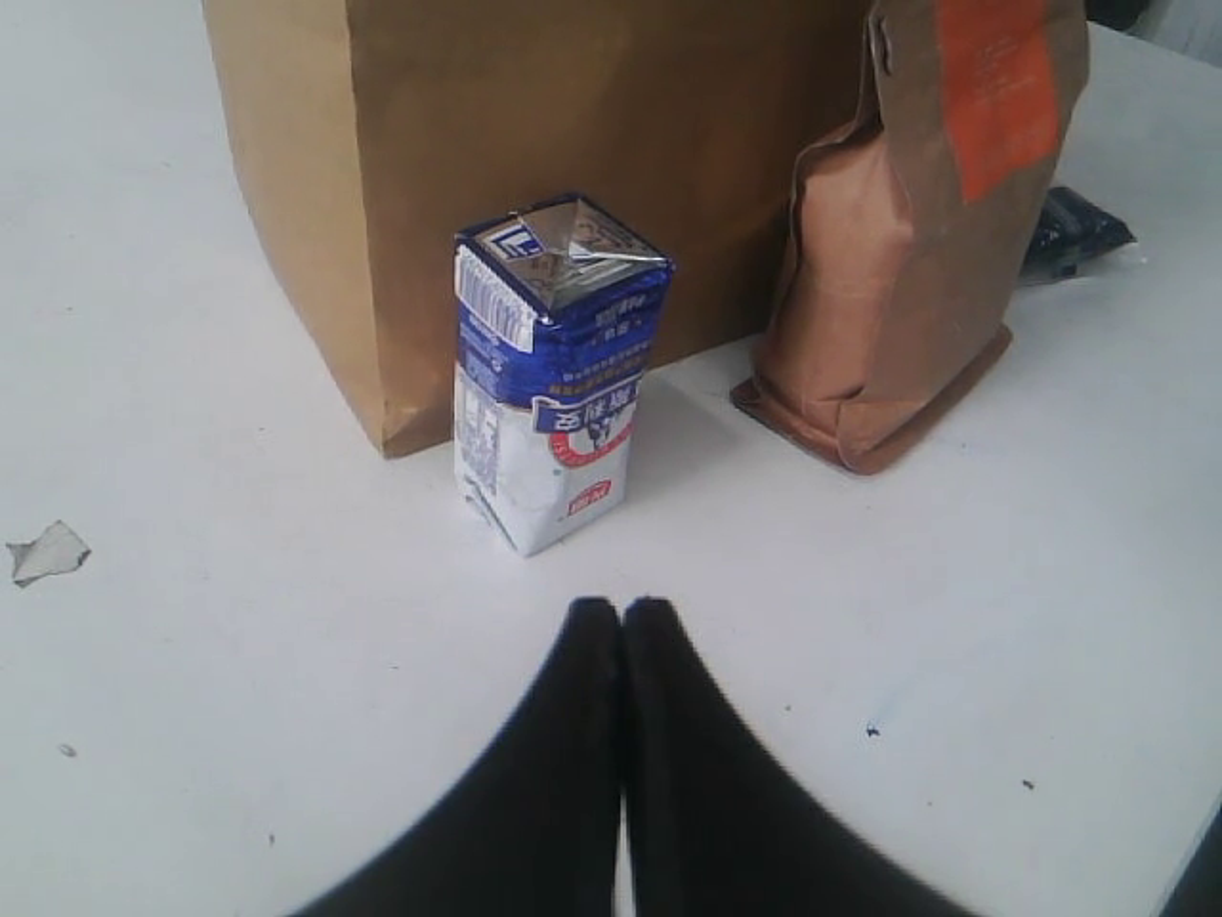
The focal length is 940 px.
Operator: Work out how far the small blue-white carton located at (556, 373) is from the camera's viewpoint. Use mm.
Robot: about 246 mm
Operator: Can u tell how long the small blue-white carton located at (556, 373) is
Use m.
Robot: about 0.108 m
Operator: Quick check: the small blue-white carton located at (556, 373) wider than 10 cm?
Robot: nope
